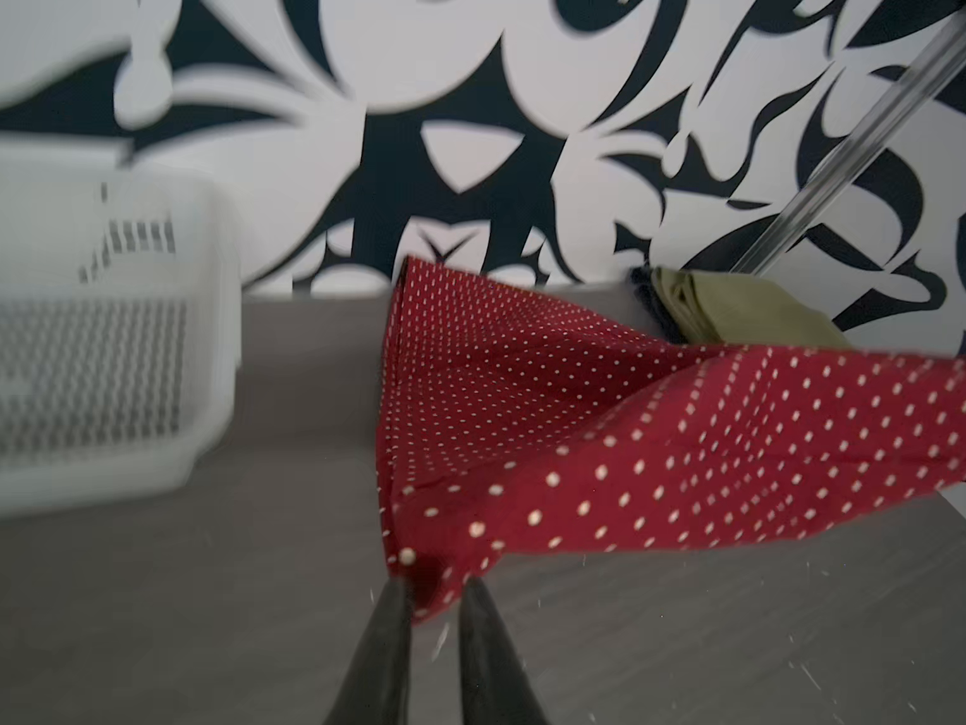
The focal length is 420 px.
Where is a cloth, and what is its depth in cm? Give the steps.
Pixel: (721, 307)
Opposite edges: (662, 304), (826, 316)
Size in pixels = sqrt((826 - 662)**2 + (316 - 304)**2) = 164 px
True size ~ 21.1 cm
Distance from the camera = focal length * true size / size in pixels = 420 * 21.1 / 164 = 54.0 cm
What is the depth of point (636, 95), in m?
0.47
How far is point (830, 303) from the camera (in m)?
0.67
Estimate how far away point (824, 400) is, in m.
0.20
